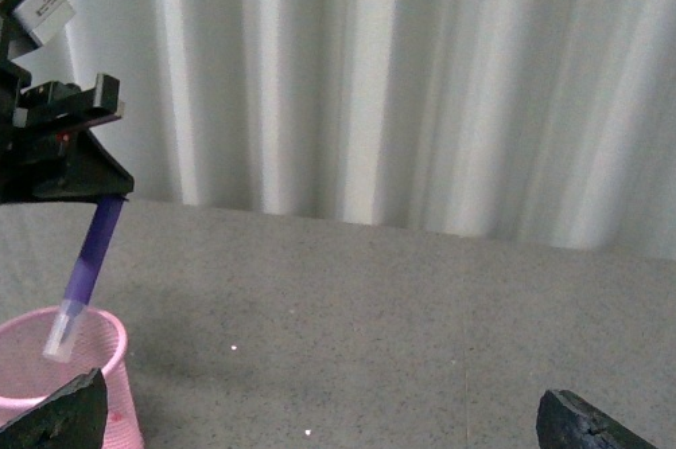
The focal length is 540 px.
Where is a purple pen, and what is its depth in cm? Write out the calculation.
Location: (86, 269)
Endpoints: (54, 359), (111, 196)
Span in pixels = √((111 − 54)² + (359 − 196)²) = 173 px
Real span ≈ 10.3 cm
Distance from the camera = focal length × real span ÷ span in pixels = 540 × 10.3 ÷ 173 = 32.2 cm
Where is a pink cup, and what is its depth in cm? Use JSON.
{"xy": [8, 374], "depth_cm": 33.2}
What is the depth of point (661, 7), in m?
0.497
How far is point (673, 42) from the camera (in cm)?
51.2
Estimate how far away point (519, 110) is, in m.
0.582
